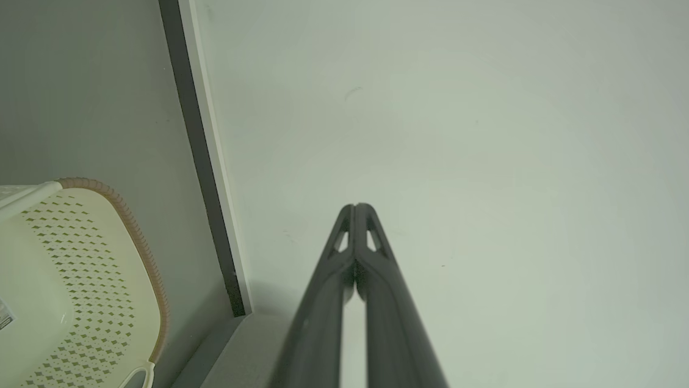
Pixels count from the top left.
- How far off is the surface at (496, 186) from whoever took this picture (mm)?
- Roughly 334mm.
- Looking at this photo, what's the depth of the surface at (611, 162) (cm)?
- Roughly 29.4cm.
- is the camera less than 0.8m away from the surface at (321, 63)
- Yes.
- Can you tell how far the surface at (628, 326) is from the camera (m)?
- Roughly 0.381m.
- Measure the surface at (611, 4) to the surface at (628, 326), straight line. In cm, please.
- Roughly 39.6cm.
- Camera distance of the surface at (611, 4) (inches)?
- Roughly 10.0in.
